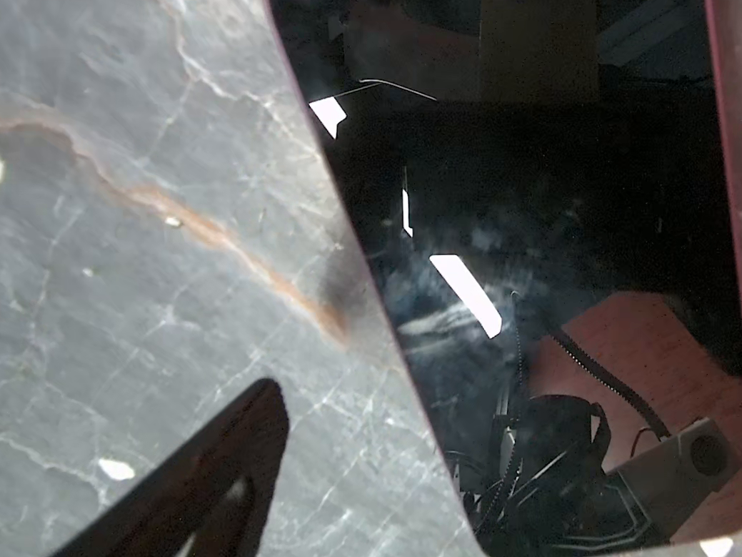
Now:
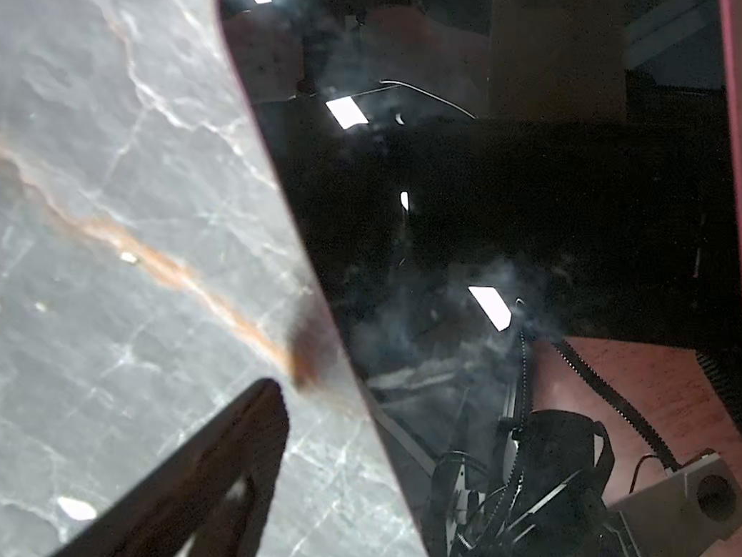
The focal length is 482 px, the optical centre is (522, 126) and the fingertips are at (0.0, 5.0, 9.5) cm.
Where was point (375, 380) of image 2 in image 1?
[407, 326]
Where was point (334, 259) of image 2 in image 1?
[367, 214]
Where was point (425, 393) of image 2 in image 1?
[453, 336]
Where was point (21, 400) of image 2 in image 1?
[66, 363]
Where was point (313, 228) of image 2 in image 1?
[347, 187]
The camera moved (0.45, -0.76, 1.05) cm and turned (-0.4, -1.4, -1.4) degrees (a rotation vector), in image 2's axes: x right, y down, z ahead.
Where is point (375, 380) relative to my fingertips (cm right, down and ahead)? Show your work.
Same point in image 1: (407, 326)
Lens distortion: small
With the camera's turn undone = (407, 326) rotated by (0.4, 1.4, 1.4) degrees = (415, 318)
Shift in y = 318 − 380 = -62 px
Pixels from centre = 318 − 126 = 192 px
Depth = (focal length × move down − pixels from centre × move ahead) / shift = (482 × (-0.76) − 192 × 1.05) / (-62) = (-366.32 − 201.6) / (-62) = -567.92 / (-62) = 9.2 cm
Right of the camera ≈ -2.8 cm
Down from the camera ≈ 4.5 cm
From the fingertips = (right, down, depth) − fingertips = (-2.8, 4.5, 9.2) − (0.0, 5.0, 9.5) = (-2.8, -0.5, -0.3) cm
Is that point where the fingertips would close? maybe
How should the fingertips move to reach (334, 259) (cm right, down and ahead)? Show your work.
Same point in image 1: (367, 214)
Lens distortion: small
With the camera's turn undone = (367, 214) rotated by (0.4, 1.4, 1.4) degrees = (378, 206)
Shift in y = 206 − 259 = -53 px
Pixels from centre = 206 − 126 = 80 px
Depth = (focal length × move down − pixels from centre × move ahead) / shift = (482 × (-0.76) − 80 × 1.05) / (-53) = (-366.32 − 84) / (-53) = -450.32 / (-53) = 8.5 cm
Right of the camera = (x − centre x) × depth / focal length = (334 − 522) × 8.5 / 482 = -3.3 cm
Down from the camera = (y − centre y) × depth / focal length = (259 − 126) × 8.5 / 482 = 2.3 cm
From the fingertips = (right, down, depth) − fingertips = (-3.3, 2.3, 8.5) − (0.0, 5.0, 9.5) = (-3.3, -2.7, -1.0) cm
Is that point where the fingertips would close? no
